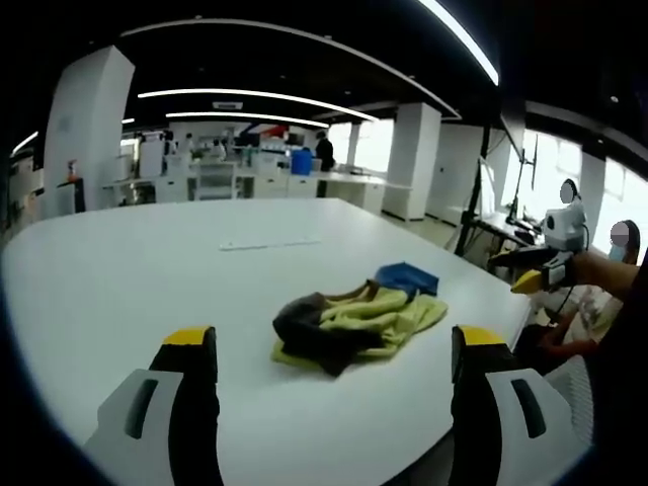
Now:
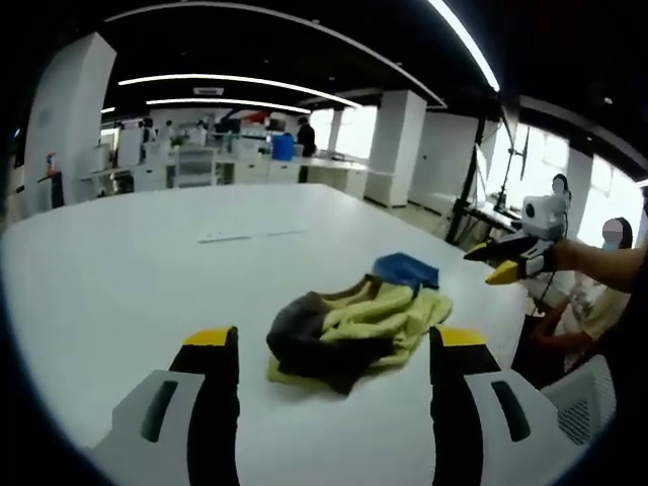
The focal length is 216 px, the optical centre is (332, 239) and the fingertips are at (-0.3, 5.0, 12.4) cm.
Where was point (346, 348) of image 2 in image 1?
[338, 336]
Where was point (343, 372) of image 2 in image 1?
[335, 357]
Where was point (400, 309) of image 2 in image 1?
[393, 309]
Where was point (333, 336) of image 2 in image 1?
[329, 326]
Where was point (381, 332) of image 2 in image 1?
[370, 326]
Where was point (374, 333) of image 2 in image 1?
[363, 326]
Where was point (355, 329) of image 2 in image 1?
[348, 322]
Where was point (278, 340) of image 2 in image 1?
[282, 324]
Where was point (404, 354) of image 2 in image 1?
[392, 348]
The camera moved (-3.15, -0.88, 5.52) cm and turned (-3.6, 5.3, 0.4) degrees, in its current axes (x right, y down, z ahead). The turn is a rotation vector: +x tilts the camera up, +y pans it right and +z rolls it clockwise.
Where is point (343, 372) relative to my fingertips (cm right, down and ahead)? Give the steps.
Match in image 1: (335, 357)
Lens distortion: too large to triangulate
Depth by eye: about 20.5 cm
Right of the camera: about 1.2 cm
Down from the camera: about 14.6 cm
From the fingertips = (right, down, depth) - fingertips = (1.2, 14.6, 20.5) - (-0.3, 5.0, 12.4) = (1.5, 9.6, 8.1) cm
Between the fingers? no
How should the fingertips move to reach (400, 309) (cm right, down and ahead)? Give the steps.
Match in image 1: (393, 309)
Lens distortion: small
Without the rotation = (393, 309) rotated by (3.6, -5.3, -0.4) degrees = (371, 293)
Parallax in x = 371 - 400 = -29 px
Pixels from centre = 371 - 332 = 39 px
Depth = (focal length * move right - pixels from centre * move ahead) / parallax = (216 * (-3.15) - 39 * 5.52) / (-29) = (-680.4 - 215.28) / (-29) = -895.68 / (-29) = 30.9 cm
Right of the camera: about 10.4 cm
Down from the camera: about 10.8 cm
From the fingertips = (right, down, depth) - fingertips = (10.4, 10.8, 30.9) - (-0.3, 5.0, 12.4) = (10.7, 5.8, 18.5) cm
Between the fingers? no
